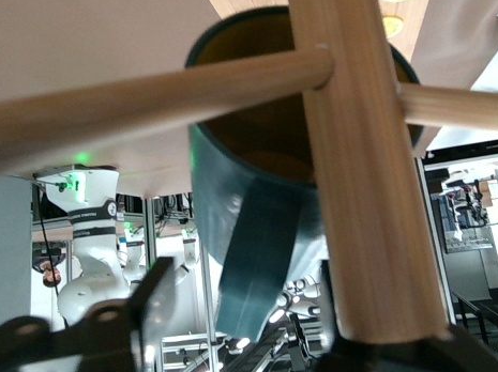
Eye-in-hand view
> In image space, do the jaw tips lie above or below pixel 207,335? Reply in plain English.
In the picture, the jaw tips are above pixel 207,335.
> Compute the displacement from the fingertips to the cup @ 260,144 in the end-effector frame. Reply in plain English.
Getting the fingertips onto the cup @ 260,144 requires moving 0.2 inches to the right, 2.3 inches up and 0.3 inches forward.
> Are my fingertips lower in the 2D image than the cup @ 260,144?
Yes.
